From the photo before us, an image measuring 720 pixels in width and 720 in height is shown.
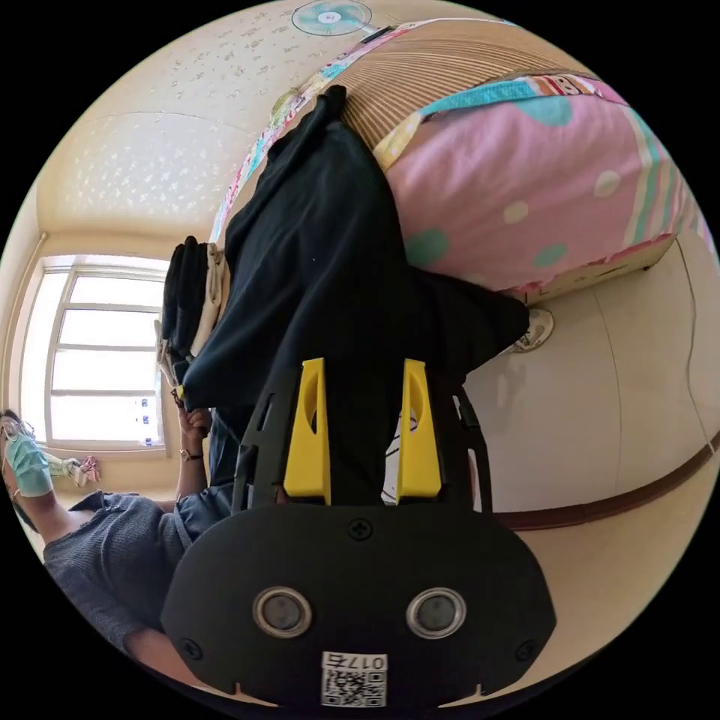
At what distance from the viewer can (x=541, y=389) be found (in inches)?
18.34

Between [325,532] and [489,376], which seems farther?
[489,376]

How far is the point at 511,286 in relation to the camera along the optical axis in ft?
0.951

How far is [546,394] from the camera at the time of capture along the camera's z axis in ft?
1.489

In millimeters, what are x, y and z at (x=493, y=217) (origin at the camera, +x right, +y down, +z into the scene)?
(132, -150, 151)

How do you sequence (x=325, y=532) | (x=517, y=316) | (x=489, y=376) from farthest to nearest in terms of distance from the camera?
(x=489, y=376) > (x=517, y=316) > (x=325, y=532)

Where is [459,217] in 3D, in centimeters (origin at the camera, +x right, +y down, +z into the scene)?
(9.5, -14.6, 15.7)

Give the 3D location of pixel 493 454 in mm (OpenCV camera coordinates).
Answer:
(416, 266, 544)

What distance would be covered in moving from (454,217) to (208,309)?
26.49 inches

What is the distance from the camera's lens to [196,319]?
1.819 ft

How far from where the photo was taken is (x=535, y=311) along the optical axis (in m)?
0.439

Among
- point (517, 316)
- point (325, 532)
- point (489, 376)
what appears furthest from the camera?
point (489, 376)

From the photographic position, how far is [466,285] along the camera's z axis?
28.3 cm

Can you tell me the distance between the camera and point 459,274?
10.45 inches

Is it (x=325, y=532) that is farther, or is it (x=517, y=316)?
(x=517, y=316)

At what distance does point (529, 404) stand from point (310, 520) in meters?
0.674

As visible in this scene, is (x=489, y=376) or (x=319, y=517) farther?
(x=489, y=376)

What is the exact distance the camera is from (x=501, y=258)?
8.59 inches

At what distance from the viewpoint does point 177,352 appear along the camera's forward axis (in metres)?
0.623

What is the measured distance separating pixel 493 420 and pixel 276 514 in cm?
68.3

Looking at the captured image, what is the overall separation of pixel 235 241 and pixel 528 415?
90.4 centimetres

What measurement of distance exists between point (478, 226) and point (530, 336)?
439 millimetres
